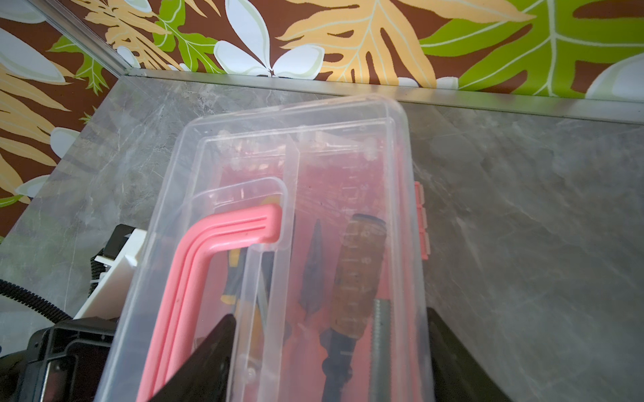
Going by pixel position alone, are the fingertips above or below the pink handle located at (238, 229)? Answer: below
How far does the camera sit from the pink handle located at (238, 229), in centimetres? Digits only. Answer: 10.2
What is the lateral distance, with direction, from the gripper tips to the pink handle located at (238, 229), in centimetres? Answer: left 3.6
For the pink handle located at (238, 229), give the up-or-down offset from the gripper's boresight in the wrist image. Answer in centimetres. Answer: up 3.0
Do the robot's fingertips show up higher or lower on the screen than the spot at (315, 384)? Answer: higher
